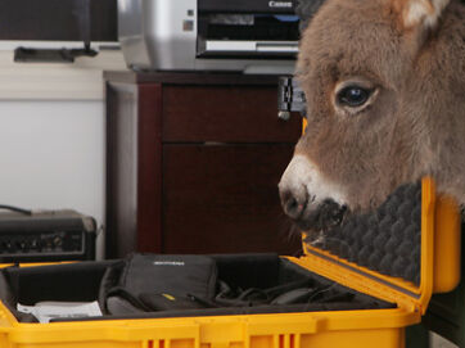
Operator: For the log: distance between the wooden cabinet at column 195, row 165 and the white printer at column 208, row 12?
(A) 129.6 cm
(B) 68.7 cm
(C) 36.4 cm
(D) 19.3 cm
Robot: C
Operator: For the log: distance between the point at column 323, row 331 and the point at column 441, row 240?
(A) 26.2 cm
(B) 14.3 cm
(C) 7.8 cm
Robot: A
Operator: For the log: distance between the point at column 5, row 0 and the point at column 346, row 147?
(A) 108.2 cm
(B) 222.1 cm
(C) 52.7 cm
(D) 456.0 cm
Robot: B
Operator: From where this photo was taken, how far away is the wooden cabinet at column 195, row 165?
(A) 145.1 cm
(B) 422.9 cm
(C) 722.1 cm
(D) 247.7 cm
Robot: B
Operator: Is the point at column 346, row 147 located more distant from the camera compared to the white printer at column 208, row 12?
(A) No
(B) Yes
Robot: A
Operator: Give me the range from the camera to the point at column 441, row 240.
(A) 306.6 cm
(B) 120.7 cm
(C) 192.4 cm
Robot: A
